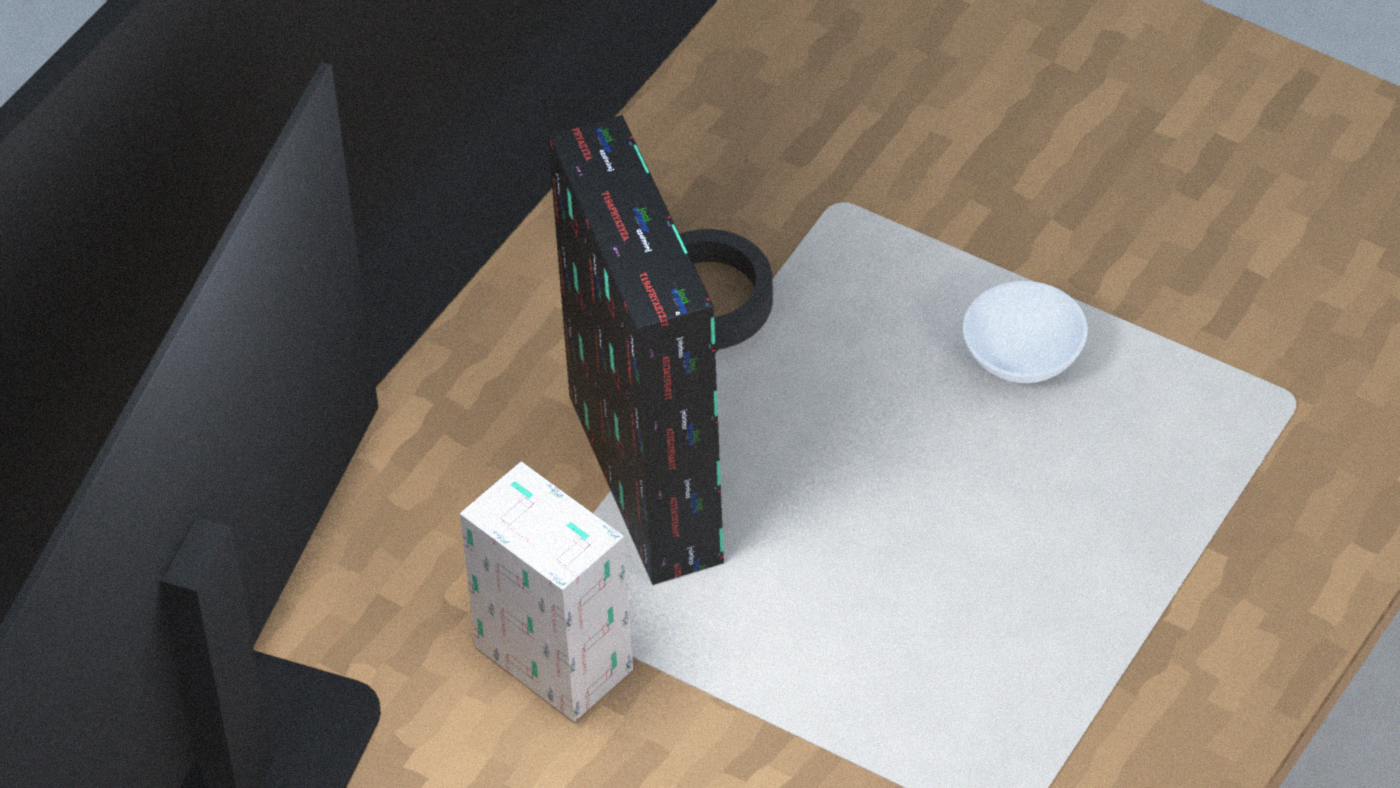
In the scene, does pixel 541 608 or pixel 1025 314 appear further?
pixel 1025 314

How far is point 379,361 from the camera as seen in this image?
11.358ft

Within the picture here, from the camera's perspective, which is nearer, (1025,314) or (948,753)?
(948,753)

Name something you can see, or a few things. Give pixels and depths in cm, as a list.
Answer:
- box [638, 348]: 295.5 cm

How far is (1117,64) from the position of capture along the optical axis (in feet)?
11.410

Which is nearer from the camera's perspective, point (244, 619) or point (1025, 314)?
point (244, 619)

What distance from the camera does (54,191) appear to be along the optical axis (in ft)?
9.595

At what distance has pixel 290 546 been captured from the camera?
3.069 metres

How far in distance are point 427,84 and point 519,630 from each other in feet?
1.606

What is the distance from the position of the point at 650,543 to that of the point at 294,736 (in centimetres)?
28.8

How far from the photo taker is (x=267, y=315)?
2902 millimetres

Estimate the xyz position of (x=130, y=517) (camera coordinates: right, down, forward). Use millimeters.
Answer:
(-359, 78, 2755)

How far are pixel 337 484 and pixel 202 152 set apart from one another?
0.847 ft

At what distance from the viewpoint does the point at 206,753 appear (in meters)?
2.984

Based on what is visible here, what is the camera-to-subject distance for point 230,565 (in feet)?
9.441

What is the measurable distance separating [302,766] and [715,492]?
1.147 ft

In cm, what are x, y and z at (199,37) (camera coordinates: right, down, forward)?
(-34.4, -24.5, 300.4)

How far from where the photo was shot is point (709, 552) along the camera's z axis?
3160 millimetres
